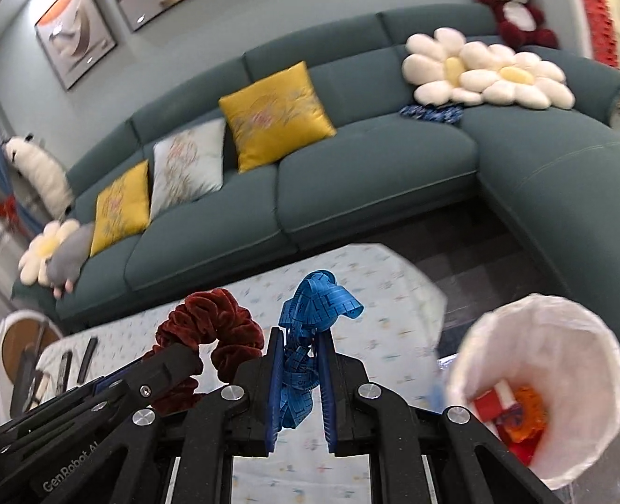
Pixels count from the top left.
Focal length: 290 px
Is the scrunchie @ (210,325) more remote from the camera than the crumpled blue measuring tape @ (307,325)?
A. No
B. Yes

B. Yes

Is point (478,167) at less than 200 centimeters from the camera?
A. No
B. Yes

B. Yes

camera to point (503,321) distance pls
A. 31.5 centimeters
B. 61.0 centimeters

A. 31.5 centimeters

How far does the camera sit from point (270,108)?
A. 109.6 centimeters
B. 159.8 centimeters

A. 109.6 centimeters

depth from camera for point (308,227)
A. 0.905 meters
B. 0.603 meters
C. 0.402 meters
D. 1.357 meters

A. 0.905 meters

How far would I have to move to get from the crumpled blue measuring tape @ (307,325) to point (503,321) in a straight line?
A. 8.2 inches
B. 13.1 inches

B. 13.1 inches

